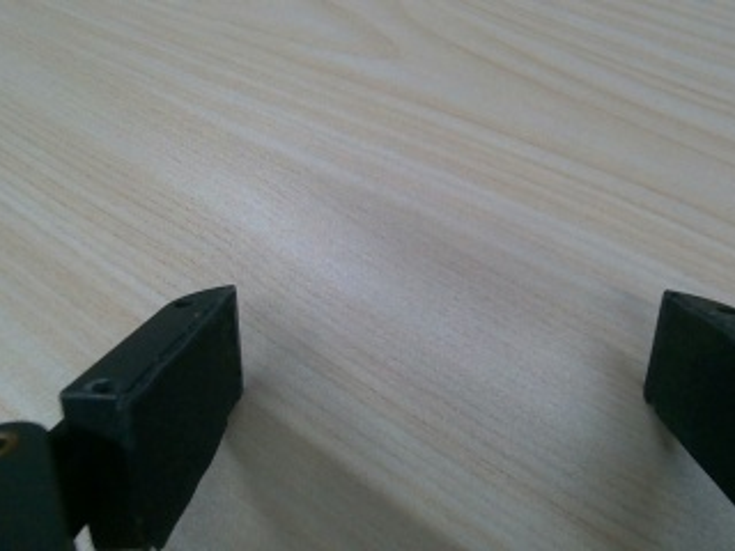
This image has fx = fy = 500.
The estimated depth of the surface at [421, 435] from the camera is ninety-eight millimetres.
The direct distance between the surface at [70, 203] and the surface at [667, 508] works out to one hundred fifty millimetres.
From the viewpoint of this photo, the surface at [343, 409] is one hundred two millimetres away.
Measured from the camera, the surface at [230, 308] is eighty-two millimetres away.
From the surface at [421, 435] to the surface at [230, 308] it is forty-five millimetres.
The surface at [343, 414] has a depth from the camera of one hundred one millimetres.
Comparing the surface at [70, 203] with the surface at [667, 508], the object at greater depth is the surface at [70, 203].
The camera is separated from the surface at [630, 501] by ninety millimetres.
